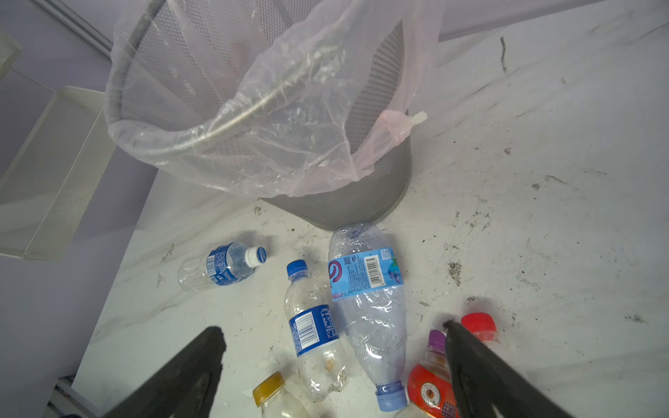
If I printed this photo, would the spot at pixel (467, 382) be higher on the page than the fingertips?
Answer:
No.
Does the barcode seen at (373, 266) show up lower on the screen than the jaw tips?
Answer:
No.
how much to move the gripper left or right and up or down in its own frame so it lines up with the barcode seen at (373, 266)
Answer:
It's 5.7 centimetres to the right and 11.7 centimetres down.
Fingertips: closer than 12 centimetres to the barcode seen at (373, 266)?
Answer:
no
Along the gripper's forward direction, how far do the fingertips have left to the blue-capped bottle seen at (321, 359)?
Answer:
Looks like 10.5 centimetres.
